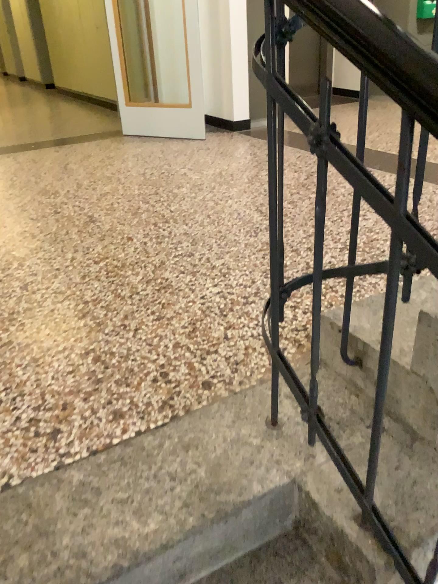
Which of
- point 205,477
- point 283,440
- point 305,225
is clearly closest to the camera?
point 205,477

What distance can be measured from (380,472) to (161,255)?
1.36 m

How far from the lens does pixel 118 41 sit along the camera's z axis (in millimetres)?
4371

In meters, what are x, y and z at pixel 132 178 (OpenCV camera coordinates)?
(-0.59, -0.74, 3.35)

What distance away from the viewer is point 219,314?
167 centimetres

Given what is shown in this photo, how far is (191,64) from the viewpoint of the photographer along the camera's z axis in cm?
405

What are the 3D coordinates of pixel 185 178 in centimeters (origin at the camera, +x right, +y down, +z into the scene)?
(-22, -73, 328)

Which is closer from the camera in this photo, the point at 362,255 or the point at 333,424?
the point at 333,424

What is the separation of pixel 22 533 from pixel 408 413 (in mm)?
852

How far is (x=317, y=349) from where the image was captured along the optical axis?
1016 mm

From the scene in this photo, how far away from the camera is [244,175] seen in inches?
127

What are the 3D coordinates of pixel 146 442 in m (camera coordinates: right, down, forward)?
(-0.17, 0.37, 1.15)

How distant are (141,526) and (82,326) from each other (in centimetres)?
84

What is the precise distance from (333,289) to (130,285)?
2.55 ft

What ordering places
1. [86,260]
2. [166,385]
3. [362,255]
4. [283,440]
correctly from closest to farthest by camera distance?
[283,440] → [166,385] → [362,255] → [86,260]

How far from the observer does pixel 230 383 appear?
1.35m

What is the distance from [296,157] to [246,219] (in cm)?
144

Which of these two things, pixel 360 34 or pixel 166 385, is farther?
pixel 166 385

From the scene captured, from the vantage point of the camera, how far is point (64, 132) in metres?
4.87

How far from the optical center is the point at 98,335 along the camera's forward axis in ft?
5.24

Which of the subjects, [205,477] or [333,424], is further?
[333,424]

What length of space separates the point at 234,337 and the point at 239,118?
11.2 feet

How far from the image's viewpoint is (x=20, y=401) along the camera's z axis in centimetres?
132
